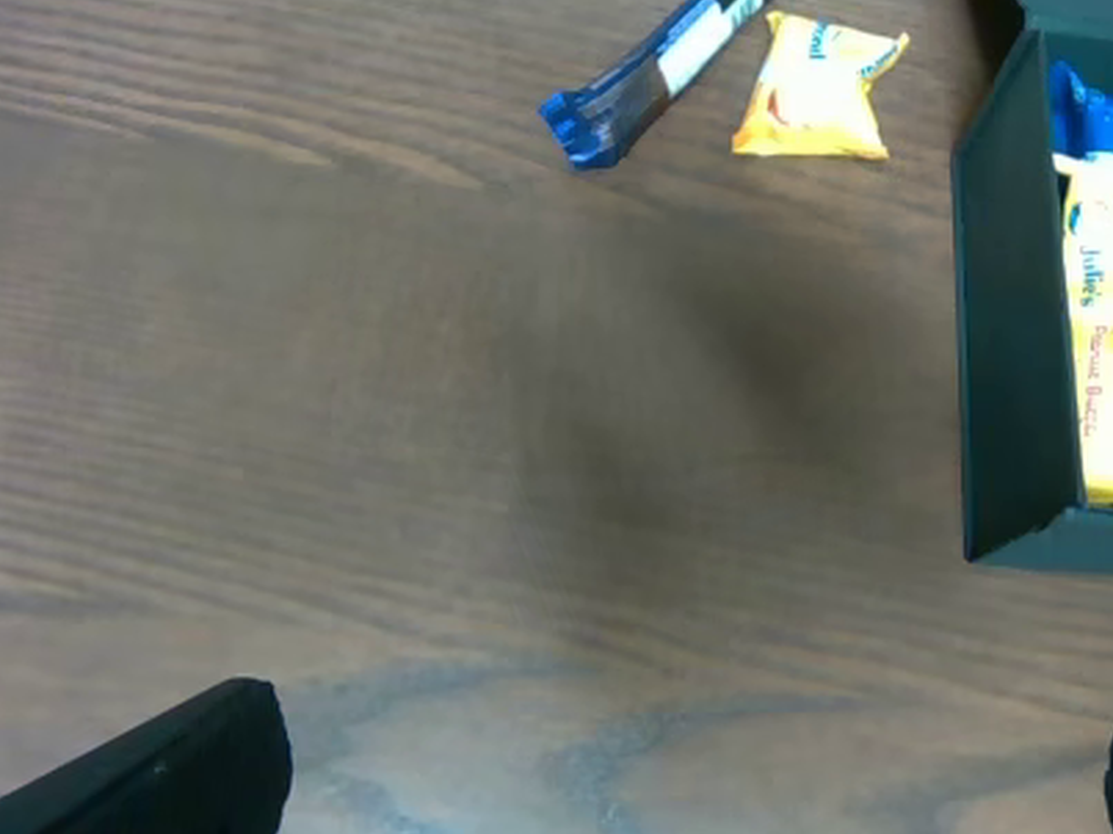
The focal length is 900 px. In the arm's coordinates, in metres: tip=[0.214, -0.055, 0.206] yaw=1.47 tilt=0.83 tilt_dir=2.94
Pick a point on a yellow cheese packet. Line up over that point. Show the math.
Yellow cheese packet: at (810, 120)
Going straight down, the gripper lands at: (617, 750)
Gap right in the picture ≈ 0.068 m
Gap up in the picture ≈ 0.240 m
Picture right, in the arm's axes = (cos(yaw), sin(yaw)) = (cos(1.47), sin(1.47)) = (0.101, 0.995)
Picture up, in the arm's axes = (-sin(yaw), cos(yaw)) = (-0.995, 0.101)
Move = gap right × picture right + gap up × picture up = 0.068 × (0.101, 0.995) + 0.240 × (-0.995, 0.101) = (-0.232, 0.092) m
Target = tip + move = (0.214, -0.055) + (-0.232, 0.092) = (-0.018, 0.037) m
Distance to move = √((-0.232)² + 0.092²) = 0.250 m
Lined up before moving (within 0.02 m)? 0.250 ≥ 0.02, so no
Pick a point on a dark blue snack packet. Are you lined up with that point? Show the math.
Dark blue snack packet: at (595, 114)
Going straight down, the gripper lands at: (617, 750)
Gap right in the picture ≈ -0.019 m
Gap up in the picture ≈ 0.234 m
Picture right, in the arm's axes = (cos(yaw), sin(yaw)) = (cos(1.47), sin(1.47)) = (0.101, 0.995)
Picture up, in the arm's axes = (-sin(yaw), cos(yaw)) = (-0.995, 0.101)
Move = gap right × picture right + gap up × picture up = -0.019 × (0.101, 0.995) + 0.234 × (-0.995, 0.101) = (-0.235, 0.005) m
Target = tip + move = (0.214, -0.055) + (-0.235, 0.005) = (-0.021, -0.050) m
Distance to move = √((-0.235)² + 0.005²) = 0.235 m
Lined up (within 0.02 m)? 0.235 ≥ 0.02, so no
